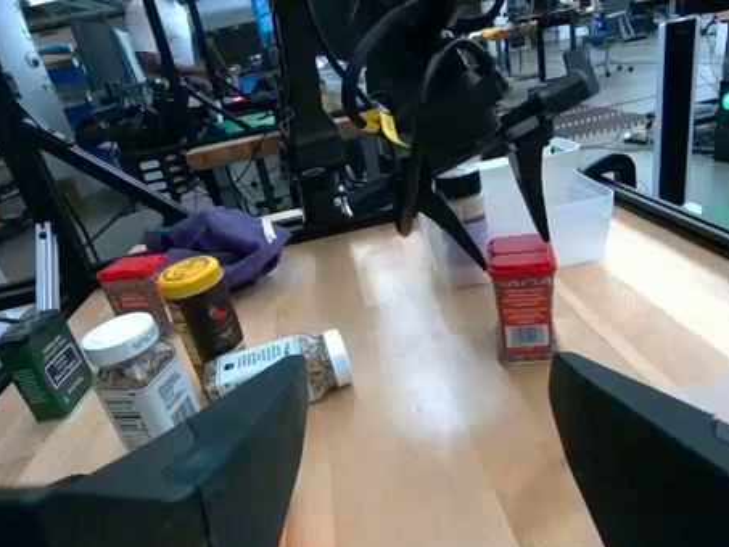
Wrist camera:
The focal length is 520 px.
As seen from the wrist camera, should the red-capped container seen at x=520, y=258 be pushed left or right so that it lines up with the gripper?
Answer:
left
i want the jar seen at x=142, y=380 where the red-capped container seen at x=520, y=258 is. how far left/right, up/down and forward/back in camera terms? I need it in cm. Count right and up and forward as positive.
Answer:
+25.8, +8.2, +4.6
